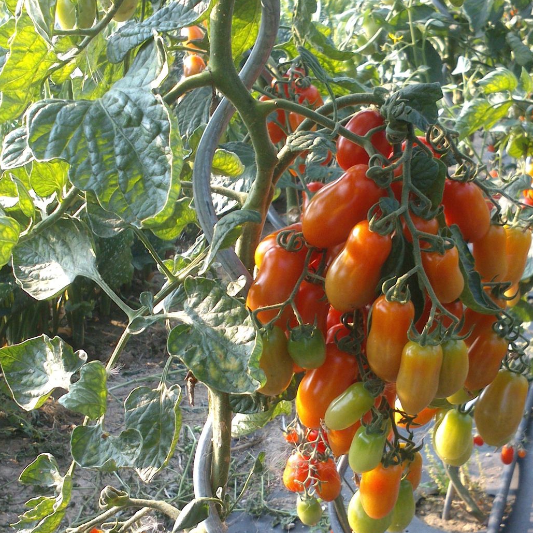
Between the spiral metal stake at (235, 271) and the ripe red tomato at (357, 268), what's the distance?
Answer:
Approx. 9.6 centimetres
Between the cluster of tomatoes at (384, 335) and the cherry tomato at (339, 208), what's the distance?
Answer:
Approx. 8.7 centimetres
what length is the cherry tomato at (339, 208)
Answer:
Approx. 5.5 centimetres
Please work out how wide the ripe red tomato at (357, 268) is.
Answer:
Approx. 3.0 centimetres
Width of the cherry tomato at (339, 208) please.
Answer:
Approx. 3.1 centimetres
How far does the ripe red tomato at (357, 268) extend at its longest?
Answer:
Approx. 5.3 centimetres
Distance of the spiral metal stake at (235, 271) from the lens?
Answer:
Approx. 70.4 centimetres
